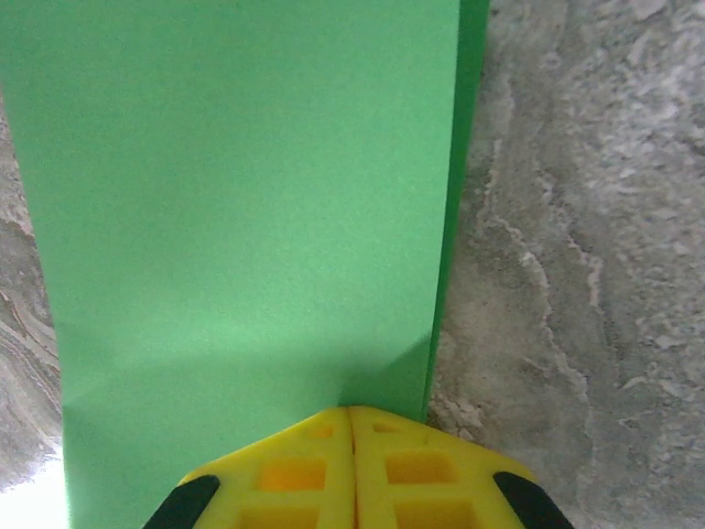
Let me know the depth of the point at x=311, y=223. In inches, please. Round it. About 3 in.
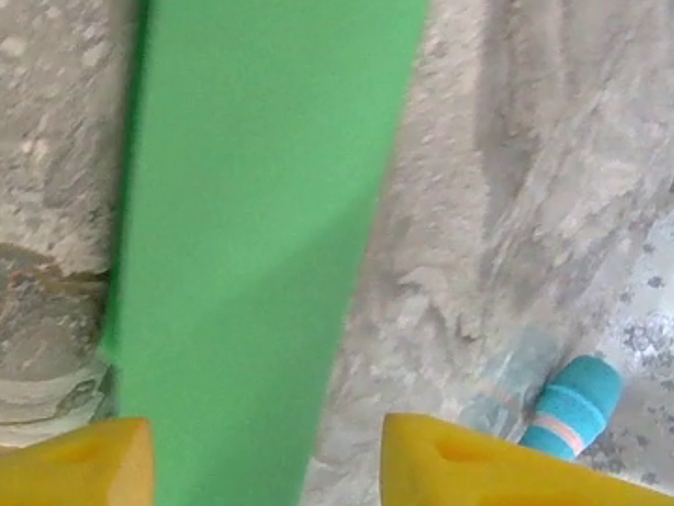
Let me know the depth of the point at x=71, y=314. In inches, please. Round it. About 6 in.
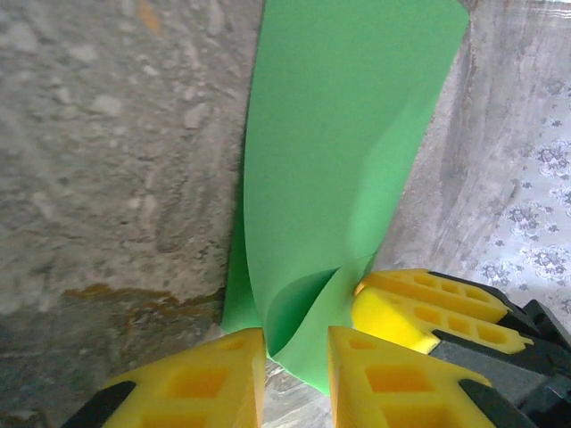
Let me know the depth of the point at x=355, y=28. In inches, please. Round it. About 4 in.
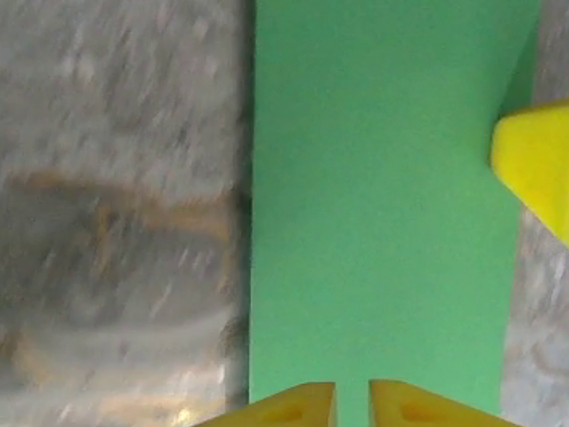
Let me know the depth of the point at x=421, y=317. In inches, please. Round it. About 7 in.
